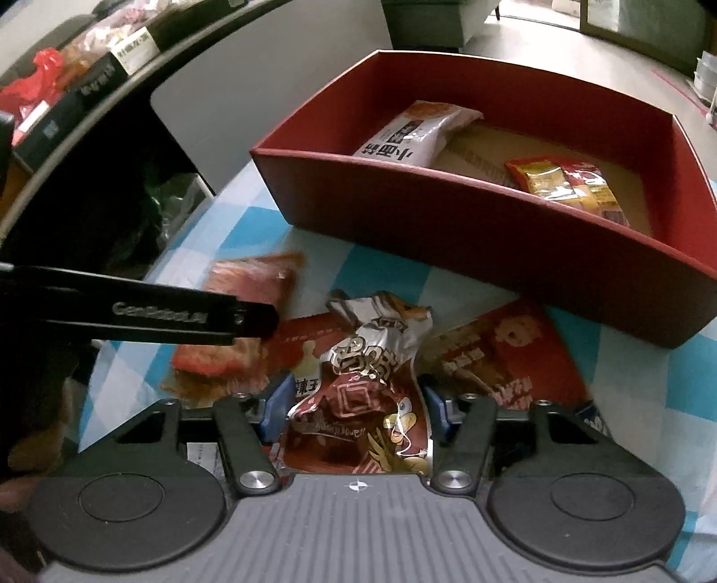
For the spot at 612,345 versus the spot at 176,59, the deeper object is the spot at 176,59.
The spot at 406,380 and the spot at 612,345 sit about one hundred twenty-eight millimetres from each other.
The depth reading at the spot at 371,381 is one hundred twenty-six millimetres.
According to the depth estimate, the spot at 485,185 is one hundred thirty-two millimetres from the camera.
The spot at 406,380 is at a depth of one hundred twenty-eight millimetres.
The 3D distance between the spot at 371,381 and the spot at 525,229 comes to ninety-seven millimetres.
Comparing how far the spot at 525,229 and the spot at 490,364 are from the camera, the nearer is the spot at 525,229.
